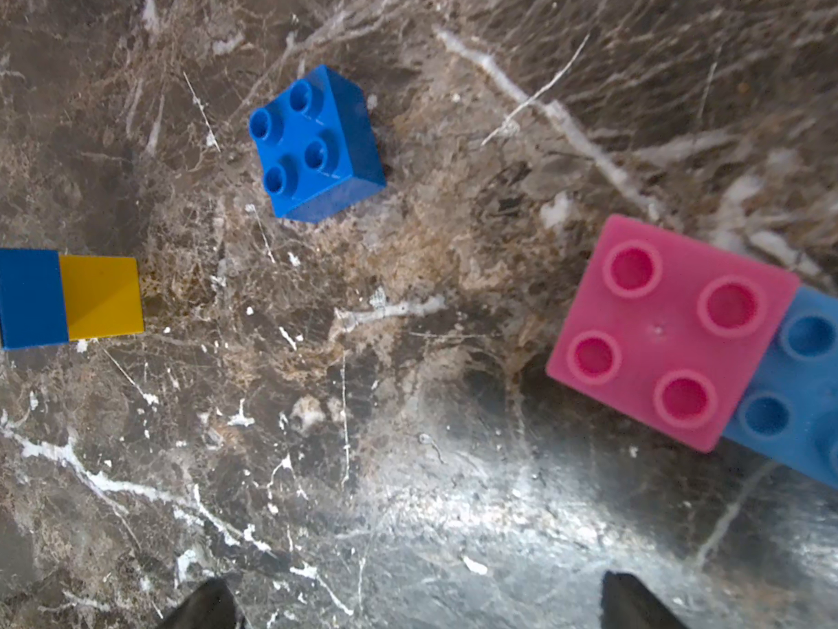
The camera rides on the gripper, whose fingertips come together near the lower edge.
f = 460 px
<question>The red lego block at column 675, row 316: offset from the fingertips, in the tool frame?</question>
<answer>Right 4.5 centimetres, then up 5.4 centimetres, then forward 1.3 centimetres.</answer>
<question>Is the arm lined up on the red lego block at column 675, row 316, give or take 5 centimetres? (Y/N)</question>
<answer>N.</answer>
